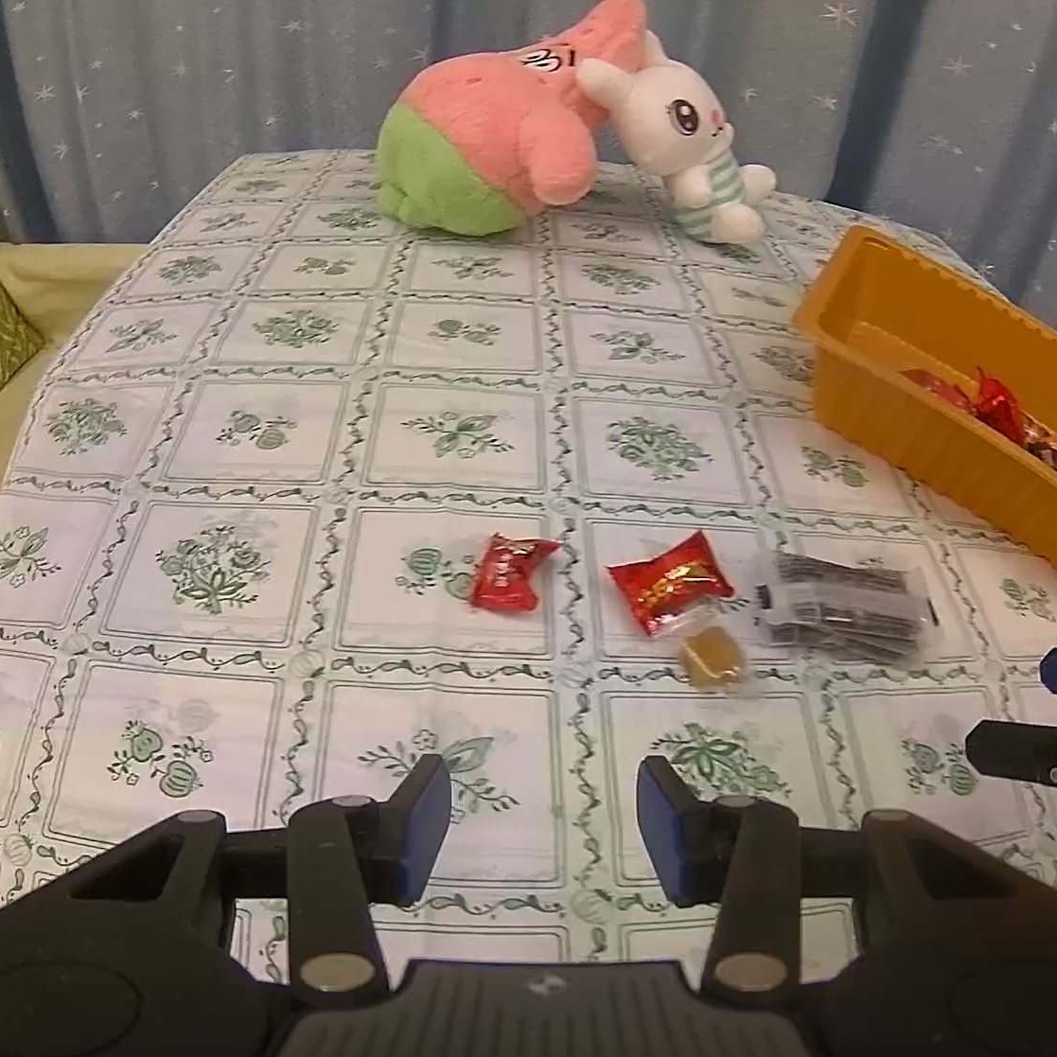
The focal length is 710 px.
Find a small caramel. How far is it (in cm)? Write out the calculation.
Position in the image: (713, 660)
Edge pixels: (699, 631), (724, 685)
Span in pixels = √((724 − 699)² + (685 − 631)²) = 60 px
Real span ≈ 2.3 cm
Distance = focal length × real span / span in pixels = 710 × 2.3 / 60 = 27.2 cm
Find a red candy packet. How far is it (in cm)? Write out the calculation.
Position in the image: (508, 561)
Edge pixels: (498, 610), (524, 539)
Span in pixels = √((524 − 498)² + (610 − 539)²) = 76 px
Real span ≈ 2.9 cm
Distance = focal length × real span / span in pixels = 710 × 2.9 / 76 = 27.1 cm
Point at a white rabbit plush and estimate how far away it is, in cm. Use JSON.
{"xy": [666, 113], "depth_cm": 40.9}
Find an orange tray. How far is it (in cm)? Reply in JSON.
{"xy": [882, 309], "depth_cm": 44.4}
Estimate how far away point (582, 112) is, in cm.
41.9
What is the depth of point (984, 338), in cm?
41.4
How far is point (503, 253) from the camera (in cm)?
45.0
